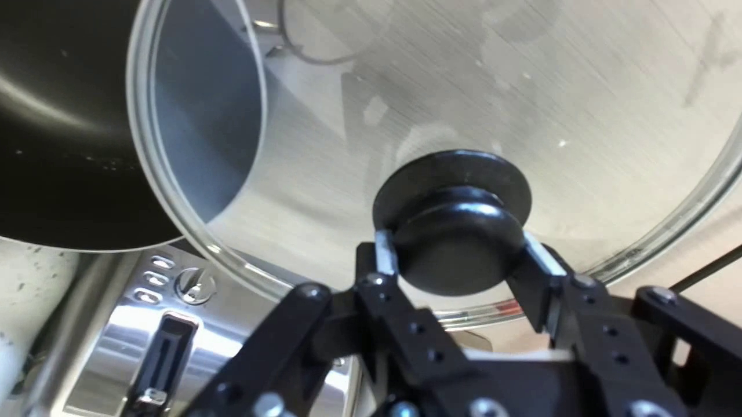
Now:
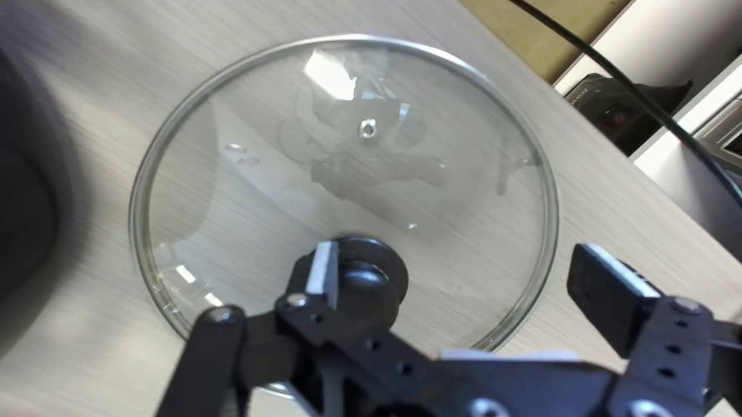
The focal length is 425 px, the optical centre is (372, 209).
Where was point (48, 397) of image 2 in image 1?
[228, 210]
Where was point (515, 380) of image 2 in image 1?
on the gripper
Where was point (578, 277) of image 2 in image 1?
on the gripper
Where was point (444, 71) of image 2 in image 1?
out of view
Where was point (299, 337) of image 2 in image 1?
on the gripper
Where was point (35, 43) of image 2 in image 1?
out of view
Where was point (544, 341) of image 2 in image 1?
[644, 179]
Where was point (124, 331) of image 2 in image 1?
[296, 158]
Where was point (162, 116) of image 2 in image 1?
out of view
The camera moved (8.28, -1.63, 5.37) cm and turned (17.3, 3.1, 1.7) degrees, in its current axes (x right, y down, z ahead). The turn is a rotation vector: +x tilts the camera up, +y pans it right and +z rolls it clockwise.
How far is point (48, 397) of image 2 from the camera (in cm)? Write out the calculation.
In image 1: (228, 210)
Lens distortion: small
Corrected for the turn = (228, 210) rotated by (-17.3, -3.1, -1.7) degrees = (196, 349)
Parallax in x = 196 - 48 = 148 px
Pixels from centre = 196 - 372 = -176 px
Depth = (focal length * move right - pixels from centre * move ahead) / parallax = (425 * 8.28 - (-176) * 5.37) / 148 = (3519 - (-945.12)) / 148 = 4464.12 / 148 = 30.2 cm
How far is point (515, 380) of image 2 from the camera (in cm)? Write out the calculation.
In image 1: it moves with the camera, so can't triangulate
Estimated depth ~ 8.9 cm
